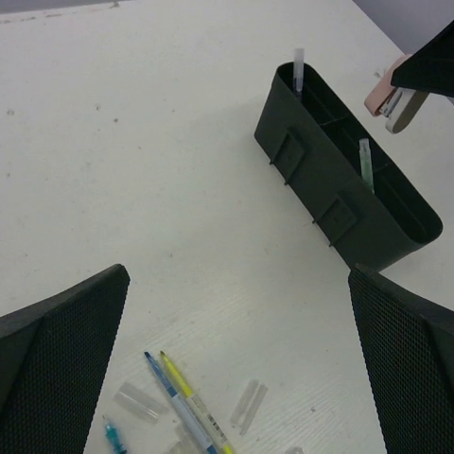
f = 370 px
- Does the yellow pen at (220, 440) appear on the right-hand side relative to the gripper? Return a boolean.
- False
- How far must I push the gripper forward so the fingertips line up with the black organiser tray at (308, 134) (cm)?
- It's 25.0 cm.
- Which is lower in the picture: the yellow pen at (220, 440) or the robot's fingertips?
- The yellow pen at (220, 440) is lower in the picture.
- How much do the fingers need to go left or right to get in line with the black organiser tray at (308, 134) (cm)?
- 6.7 cm right or so.
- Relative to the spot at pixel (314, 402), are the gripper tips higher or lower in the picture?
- In the picture, the gripper tips appear higher than the spot at pixel (314, 402).
